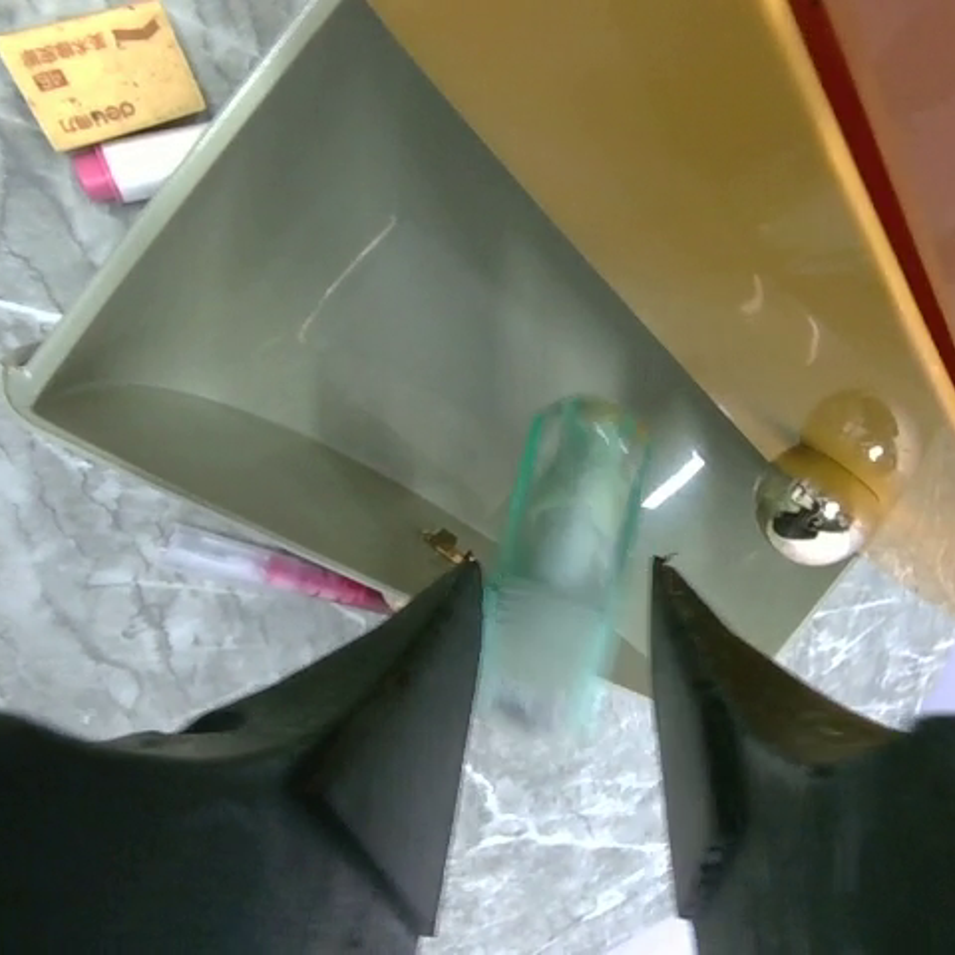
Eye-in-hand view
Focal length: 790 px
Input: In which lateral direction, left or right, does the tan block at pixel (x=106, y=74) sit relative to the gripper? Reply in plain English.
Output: To bring the tool in line with the tan block at pixel (x=106, y=74), nudge it left.
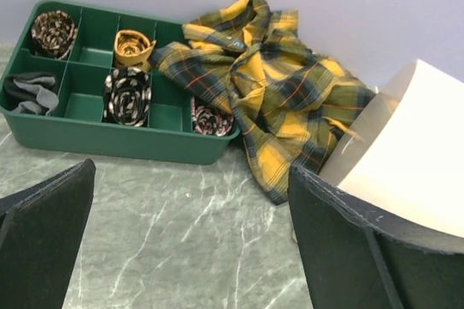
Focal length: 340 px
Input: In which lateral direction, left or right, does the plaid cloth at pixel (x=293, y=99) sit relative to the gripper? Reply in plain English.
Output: To bring the tool in line with the plaid cloth at pixel (x=293, y=99), nudge it right.
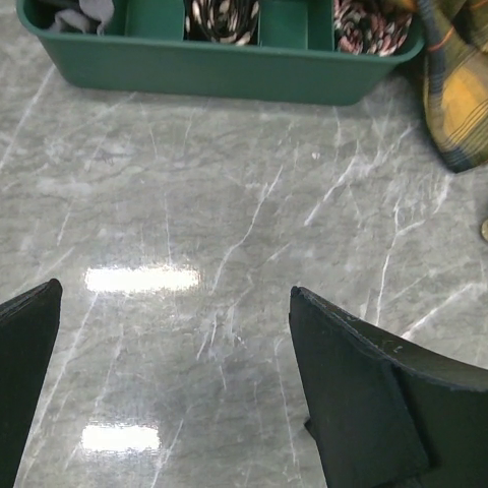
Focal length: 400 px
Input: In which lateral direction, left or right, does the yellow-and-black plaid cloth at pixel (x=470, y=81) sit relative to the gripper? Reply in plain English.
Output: To bring the tool in line with the yellow-and-black plaid cloth at pixel (x=470, y=81), nudge it right.
